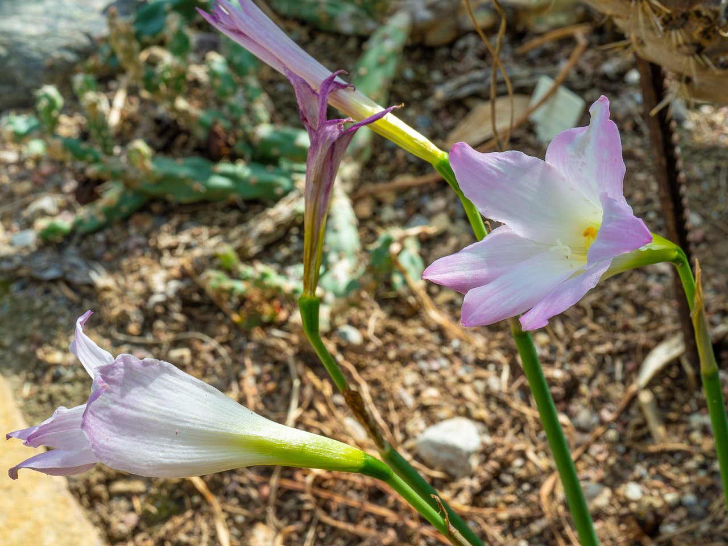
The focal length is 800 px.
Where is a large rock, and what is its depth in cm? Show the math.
Location: (450, 446)
Edge pixels: (417, 449), (480, 444)
Span in pixels = sqrt((480 - 417)**2 + (449 - 444)**2) = 63 px
Actual span ~ 3.3 cm
Distance from the camera = focal length * actual span / span in pixels = 800 * 3.3 / 63 = 41.9 cm
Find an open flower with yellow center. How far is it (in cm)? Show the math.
Location: (543, 225)
Edge pixels: (462, 321), (617, 131)
Span in pixels = sqrt((617 - 462)**2 + (321 - 131)**2) = 245 px
Actual span ~ 6.4 cm
Distance from the camera = focal length * actual span / span in pixels = 800 * 6.4 / 245 = 20.9 cm
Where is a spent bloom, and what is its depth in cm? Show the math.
Location: (166, 427)
Edge pixels: (9, 433), (376, 462)
Span in pixels = sqrt((376 - 9)**2 + (462 - 433)**2) = 368 px
Actual span ~ 9.2 cm
Distance from the camera = focal length * actual span / span in pixels = 800 * 9.2 / 368 = 20.0 cm
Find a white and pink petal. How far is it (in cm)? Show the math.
Location: (524, 194)
Edge pixels: (450, 158), (597, 223)
Span in pixels = sqrt((597 - 450)**2 + (223 - 158)**2) = 161 px
Actual span ~ 4.3 cm
Distance from the camera = focal length * actual span / span in pixels = 800 * 4.3 / 161 = 21.4 cm
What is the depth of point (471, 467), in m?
0.41
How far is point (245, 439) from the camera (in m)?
0.20
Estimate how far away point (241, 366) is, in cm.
48.9
